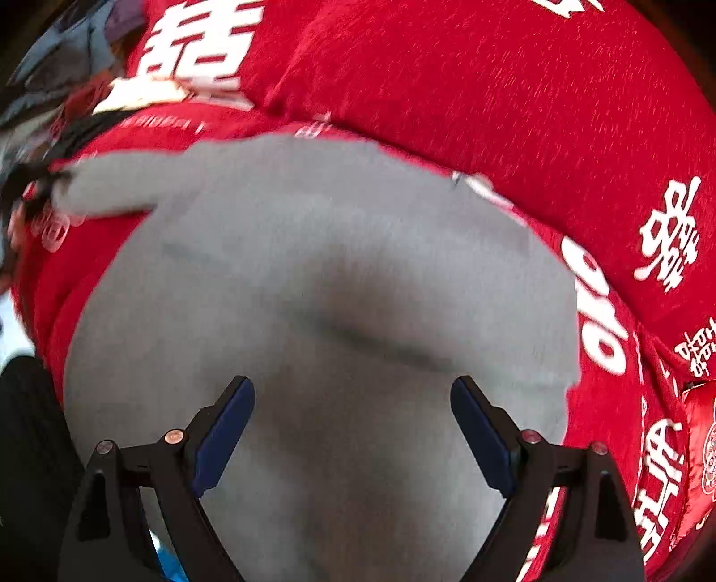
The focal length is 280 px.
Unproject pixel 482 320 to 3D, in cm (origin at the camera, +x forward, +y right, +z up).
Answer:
(18.1, 9.3, -1.1)

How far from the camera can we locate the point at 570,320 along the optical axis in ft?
0.673

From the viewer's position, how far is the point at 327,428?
0.487ft

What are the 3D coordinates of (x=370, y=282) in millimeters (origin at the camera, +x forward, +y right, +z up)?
(188, 13, 15)

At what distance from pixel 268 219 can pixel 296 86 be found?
270 millimetres

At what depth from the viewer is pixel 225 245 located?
18.3cm

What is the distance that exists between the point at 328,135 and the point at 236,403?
0.362m

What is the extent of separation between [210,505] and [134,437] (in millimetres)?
70

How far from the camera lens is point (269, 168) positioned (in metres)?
0.241

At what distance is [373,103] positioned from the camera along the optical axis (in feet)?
0.920

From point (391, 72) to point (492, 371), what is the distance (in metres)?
0.334

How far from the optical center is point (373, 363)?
0.168 meters

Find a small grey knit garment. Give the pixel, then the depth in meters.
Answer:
[331, 286], 0.183 meters

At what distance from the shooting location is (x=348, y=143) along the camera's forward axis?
29.8 cm

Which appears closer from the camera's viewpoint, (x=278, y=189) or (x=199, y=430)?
(x=199, y=430)

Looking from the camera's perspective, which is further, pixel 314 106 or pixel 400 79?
pixel 314 106

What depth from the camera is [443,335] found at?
17.4cm

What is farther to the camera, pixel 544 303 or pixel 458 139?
pixel 458 139
